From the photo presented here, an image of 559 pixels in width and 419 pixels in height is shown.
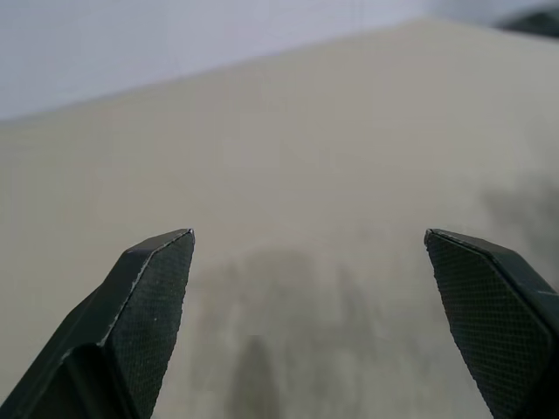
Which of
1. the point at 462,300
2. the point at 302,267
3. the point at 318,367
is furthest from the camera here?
the point at 302,267

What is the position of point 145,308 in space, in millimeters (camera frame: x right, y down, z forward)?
(-28, 20, 70)

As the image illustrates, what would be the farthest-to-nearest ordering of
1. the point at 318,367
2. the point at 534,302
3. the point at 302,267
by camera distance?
1. the point at 302,267
2. the point at 318,367
3. the point at 534,302

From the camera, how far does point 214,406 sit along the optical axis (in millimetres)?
174

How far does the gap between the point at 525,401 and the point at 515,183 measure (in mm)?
275

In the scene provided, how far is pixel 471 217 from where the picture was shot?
0.258 meters

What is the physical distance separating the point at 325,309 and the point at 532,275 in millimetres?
152

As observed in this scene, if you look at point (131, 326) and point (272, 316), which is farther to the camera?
point (272, 316)

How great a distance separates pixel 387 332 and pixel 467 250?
0.419 feet

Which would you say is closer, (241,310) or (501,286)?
(501,286)

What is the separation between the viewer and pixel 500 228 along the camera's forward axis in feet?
0.808

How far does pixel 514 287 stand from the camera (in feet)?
0.219

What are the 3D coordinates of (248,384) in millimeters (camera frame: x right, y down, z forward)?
(-18, 92, 181)

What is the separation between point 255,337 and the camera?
20.2cm

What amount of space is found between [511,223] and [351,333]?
0.154m

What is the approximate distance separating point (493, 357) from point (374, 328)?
13.1cm

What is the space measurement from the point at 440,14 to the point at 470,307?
93.8cm

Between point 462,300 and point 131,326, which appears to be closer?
point 131,326

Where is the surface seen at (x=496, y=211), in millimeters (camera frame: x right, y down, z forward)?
(167, -1, 260)

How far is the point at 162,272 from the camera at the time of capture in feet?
0.260

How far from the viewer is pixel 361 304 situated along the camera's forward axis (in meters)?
0.211

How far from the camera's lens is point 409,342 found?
0.612 ft

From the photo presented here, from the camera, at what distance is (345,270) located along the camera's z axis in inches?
9.17
